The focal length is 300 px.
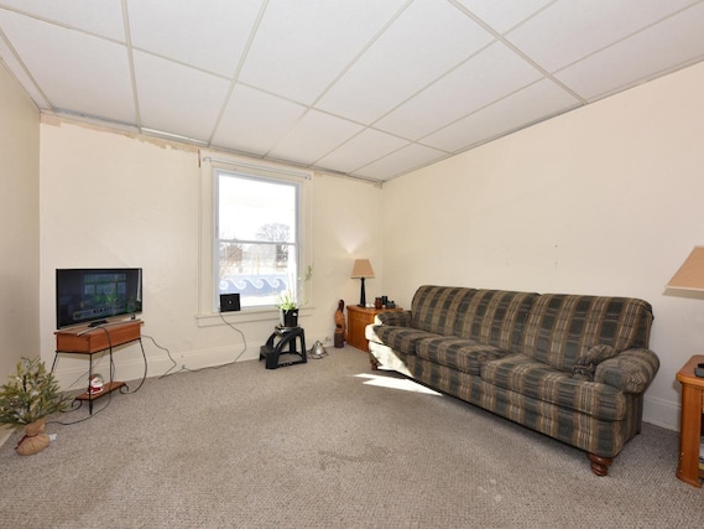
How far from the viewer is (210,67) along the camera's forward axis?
6.82 ft

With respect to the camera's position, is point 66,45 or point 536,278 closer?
point 66,45

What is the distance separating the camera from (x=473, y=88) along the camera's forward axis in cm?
243

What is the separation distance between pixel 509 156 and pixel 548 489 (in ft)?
9.44

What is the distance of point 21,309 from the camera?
223cm

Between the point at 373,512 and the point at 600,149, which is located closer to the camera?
the point at 373,512

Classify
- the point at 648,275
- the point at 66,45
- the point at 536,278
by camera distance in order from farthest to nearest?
the point at 536,278
the point at 648,275
the point at 66,45

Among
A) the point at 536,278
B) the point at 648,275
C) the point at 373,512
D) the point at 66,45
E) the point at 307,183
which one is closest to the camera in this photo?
the point at 373,512

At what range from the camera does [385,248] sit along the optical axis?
484cm

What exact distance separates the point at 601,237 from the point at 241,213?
144 inches

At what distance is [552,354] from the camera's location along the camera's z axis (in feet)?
8.20

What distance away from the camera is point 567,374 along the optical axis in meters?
2.10

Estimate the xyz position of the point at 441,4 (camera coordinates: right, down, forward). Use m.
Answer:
(0.47, -1.41, 1.66)

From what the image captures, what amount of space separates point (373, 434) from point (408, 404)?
0.60 meters

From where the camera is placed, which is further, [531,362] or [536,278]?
[536,278]

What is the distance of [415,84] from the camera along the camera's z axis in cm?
235

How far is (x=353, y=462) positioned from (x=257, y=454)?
1.99ft

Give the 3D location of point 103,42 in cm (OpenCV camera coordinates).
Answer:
(-157, -140, 181)

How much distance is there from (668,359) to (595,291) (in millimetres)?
630

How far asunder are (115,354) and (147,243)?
1171mm

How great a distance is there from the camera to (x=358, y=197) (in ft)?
15.4

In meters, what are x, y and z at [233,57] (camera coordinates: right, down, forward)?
(-0.81, -1.39, 1.99)

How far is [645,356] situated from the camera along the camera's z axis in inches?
82.3
